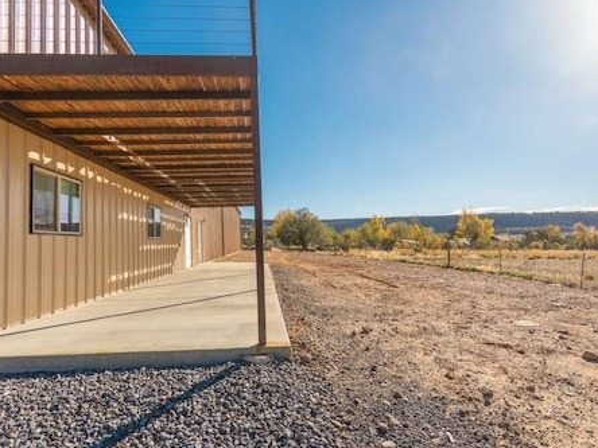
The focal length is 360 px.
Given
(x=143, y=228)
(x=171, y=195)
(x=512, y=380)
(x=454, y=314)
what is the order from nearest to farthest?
(x=512, y=380) < (x=454, y=314) < (x=143, y=228) < (x=171, y=195)

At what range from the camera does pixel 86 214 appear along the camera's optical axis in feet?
19.4

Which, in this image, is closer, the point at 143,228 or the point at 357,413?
the point at 357,413

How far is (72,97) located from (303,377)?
147 inches

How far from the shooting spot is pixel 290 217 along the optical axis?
4106cm

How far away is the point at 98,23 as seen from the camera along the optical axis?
11.2 feet

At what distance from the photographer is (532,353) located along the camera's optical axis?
4327mm

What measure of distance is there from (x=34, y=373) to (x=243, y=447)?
2243 millimetres

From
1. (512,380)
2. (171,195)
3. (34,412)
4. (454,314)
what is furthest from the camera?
(171,195)

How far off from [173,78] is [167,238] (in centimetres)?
795

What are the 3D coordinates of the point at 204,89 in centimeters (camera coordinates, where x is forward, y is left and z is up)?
(394, 105, 147)

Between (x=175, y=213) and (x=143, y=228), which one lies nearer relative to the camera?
(x=143, y=228)

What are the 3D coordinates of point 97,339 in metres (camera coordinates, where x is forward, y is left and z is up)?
(3.73, 2.13, -1.22)

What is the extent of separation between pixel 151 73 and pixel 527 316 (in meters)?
6.88

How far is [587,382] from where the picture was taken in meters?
3.44

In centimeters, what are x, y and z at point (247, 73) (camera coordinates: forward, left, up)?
(356, 52, 148)

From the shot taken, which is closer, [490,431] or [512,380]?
[490,431]

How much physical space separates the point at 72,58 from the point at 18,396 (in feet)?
9.62

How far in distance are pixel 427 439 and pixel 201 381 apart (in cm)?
178

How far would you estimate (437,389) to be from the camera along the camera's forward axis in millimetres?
3186

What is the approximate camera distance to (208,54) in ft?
11.5

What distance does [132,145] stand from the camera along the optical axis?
5889 mm

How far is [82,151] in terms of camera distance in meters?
5.66
